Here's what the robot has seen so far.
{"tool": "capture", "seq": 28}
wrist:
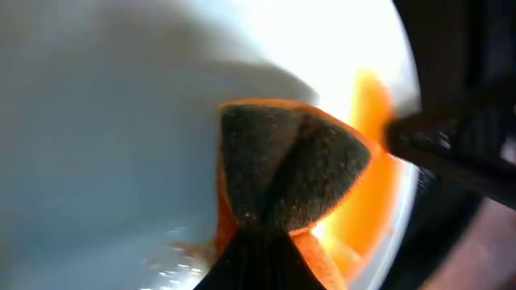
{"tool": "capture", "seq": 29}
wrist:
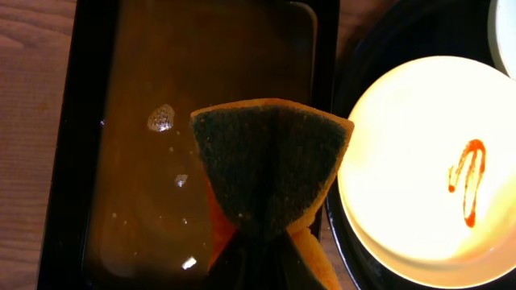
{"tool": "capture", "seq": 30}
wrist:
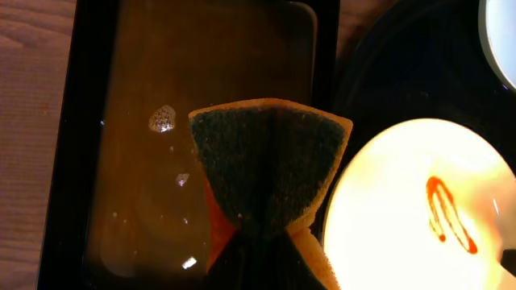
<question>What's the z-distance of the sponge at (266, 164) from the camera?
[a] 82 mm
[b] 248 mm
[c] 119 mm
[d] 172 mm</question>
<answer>[a] 82 mm</answer>
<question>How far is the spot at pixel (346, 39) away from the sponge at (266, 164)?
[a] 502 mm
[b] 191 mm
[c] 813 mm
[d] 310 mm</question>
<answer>[b] 191 mm</answer>
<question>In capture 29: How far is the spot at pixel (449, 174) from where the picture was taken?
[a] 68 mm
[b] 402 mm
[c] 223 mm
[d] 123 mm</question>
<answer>[c] 223 mm</answer>
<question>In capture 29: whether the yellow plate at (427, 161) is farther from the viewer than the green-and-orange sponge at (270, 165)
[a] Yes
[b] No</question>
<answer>[a] Yes</answer>
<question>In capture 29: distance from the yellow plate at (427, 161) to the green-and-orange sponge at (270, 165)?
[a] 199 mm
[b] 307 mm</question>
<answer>[a] 199 mm</answer>
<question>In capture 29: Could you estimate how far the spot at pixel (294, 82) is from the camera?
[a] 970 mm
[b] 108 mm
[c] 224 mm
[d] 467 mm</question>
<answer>[c] 224 mm</answer>
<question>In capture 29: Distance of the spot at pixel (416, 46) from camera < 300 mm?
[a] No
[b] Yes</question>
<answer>[b] Yes</answer>
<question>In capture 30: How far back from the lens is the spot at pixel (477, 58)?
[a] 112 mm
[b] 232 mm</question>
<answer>[b] 232 mm</answer>
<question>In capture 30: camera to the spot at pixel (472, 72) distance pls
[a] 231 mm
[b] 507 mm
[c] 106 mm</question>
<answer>[a] 231 mm</answer>
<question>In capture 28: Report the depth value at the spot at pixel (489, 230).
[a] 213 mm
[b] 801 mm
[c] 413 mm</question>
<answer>[a] 213 mm</answer>
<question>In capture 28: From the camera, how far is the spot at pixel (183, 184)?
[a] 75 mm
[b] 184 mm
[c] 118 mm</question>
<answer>[c] 118 mm</answer>
